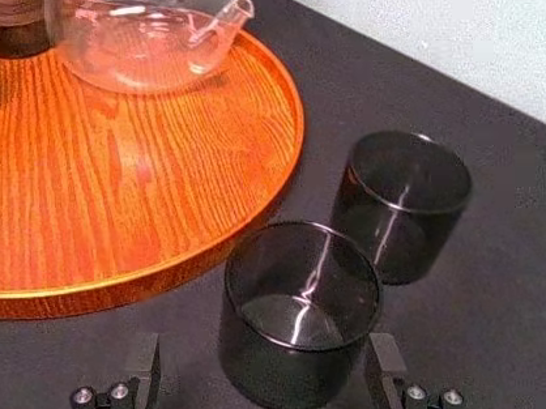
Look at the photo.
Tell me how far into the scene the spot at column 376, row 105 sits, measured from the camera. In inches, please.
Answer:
16.4 inches
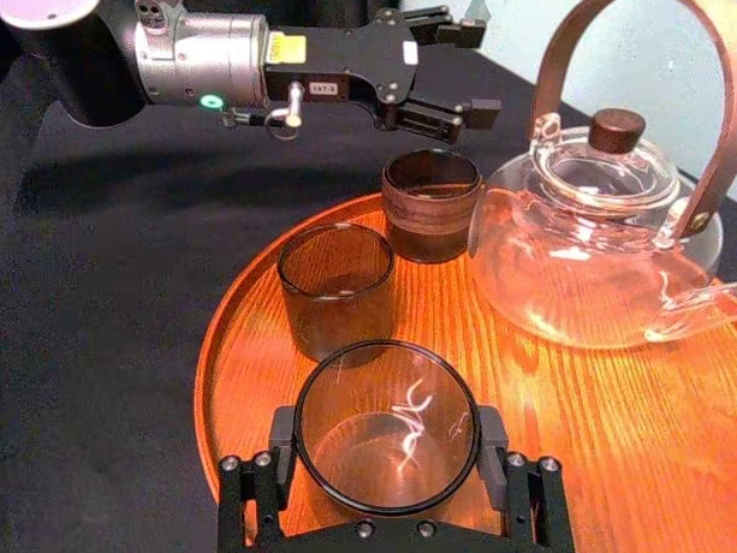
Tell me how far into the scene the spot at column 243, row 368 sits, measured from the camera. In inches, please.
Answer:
11.4 inches
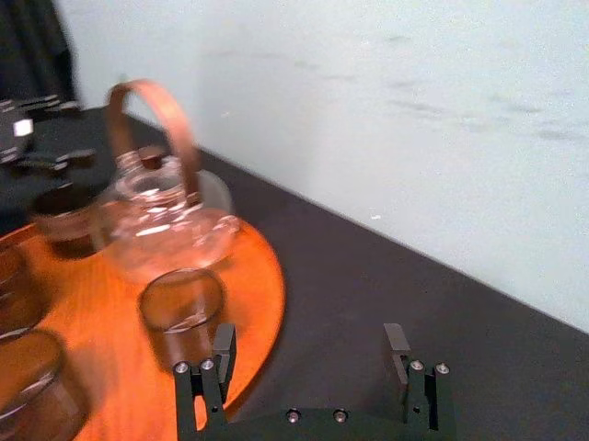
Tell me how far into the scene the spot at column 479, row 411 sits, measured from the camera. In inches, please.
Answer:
11.0 inches
